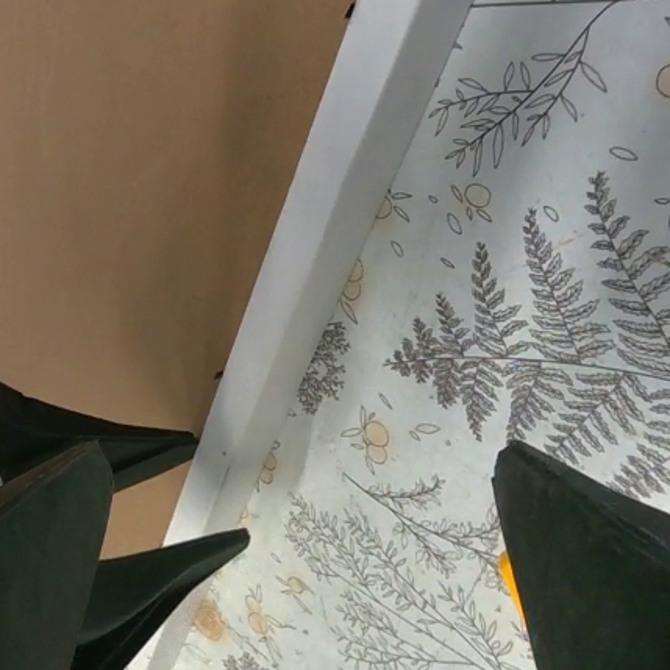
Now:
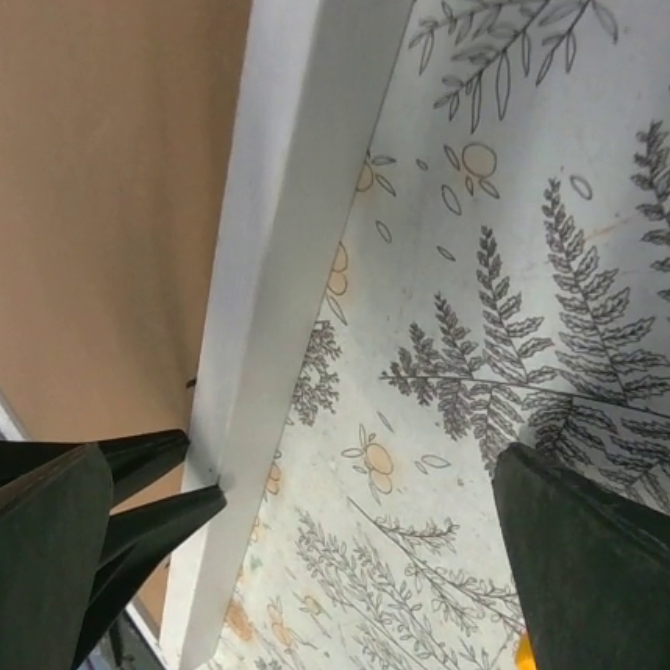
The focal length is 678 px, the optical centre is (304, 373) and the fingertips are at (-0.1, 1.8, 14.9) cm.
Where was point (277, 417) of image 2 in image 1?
[282, 410]
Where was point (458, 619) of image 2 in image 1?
[439, 564]
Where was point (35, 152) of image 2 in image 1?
[65, 183]
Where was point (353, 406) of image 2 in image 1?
[356, 392]
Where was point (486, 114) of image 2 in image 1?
[484, 164]
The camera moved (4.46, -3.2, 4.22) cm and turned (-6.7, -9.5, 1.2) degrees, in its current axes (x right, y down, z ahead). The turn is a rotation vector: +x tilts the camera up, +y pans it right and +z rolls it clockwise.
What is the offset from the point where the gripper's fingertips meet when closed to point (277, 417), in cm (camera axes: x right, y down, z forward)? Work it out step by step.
Same point in image 1: (282, 410)
Lens distortion: small
With the camera's turn undone = (282, 410) rotated by (6.7, 9.5, -1.2) degrees = (395, 330)
Disparity in x = 395 - 277 = 118 px
Pixels from centre = 395 - 304 = 91 px
Depth = (focal length * move right - pixels from centre * move ahead) / disparity = (678 * 4.46 - 91 * 4.22) / 118 = (3023.88 - 384.02) / 118 = 2639.86 / 118 = 22.4 cm
Right of the camera = (x - centre x) * depth / focal length = (277 - 304) * 22.4 / 678 = -0.9 cm
Down from the camera = (y - centre y) * depth / focal length = (417 - 373) * 22.4 / 678 = 1.5 cm
From the fingertips = (right, down, depth) - fingertips = (-0.9, 1.5, 22.4) - (-0.1, 1.8, 14.9) = (-0.8, -0.3, 7.5) cm
Between the fingers? no
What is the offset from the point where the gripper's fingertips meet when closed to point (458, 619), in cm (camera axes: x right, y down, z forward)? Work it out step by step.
Same point in image 1: (439, 564)
Lens distortion: small
With the camera's turn undone = (439, 564) rotated by (6.7, 9.5, -1.2) degrees = (559, 484)
Disparity in y = 484 - 619 = -135 px
Pixels from centre = 484 - 373 = 111 px
Depth = (focal length * move down - pixels from centre * move ahead) / disparity = (678 * (-3.2) - 111 * 4.22) / (-135) = (-2169.6 - 468.42) / (-135) = -2638.02 / (-135) = 19.5 cm
Right of the camera = (x - centre x) * depth / focal length = (458 - 304) * 19.5 / 678 = 4.4 cm
Down from the camera = (y - centre y) * depth / focal length = (619 - 373) * 19.5 / 678 = 7.1 cm
From the fingertips = (right, down, depth) - fingertips = (4.4, 7.1, 19.5) - (-0.1, 1.8, 14.9) = (4.5, 5.3, 4.6) cm
Between the fingers? no
